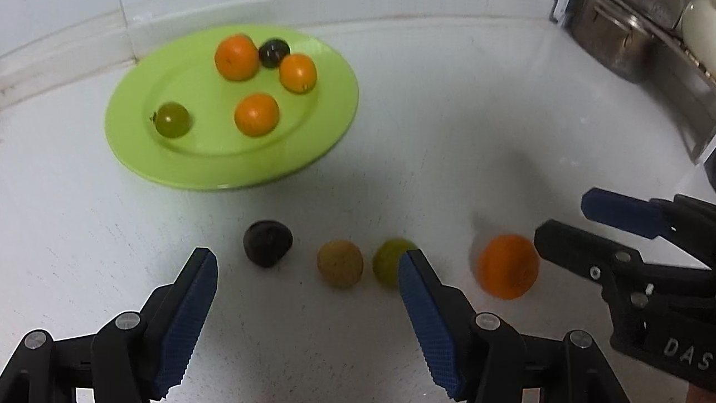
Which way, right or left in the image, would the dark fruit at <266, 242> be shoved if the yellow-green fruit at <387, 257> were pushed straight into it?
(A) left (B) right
A
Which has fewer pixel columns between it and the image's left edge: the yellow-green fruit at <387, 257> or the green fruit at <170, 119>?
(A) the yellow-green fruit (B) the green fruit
B
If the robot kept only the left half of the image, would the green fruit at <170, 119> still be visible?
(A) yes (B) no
A
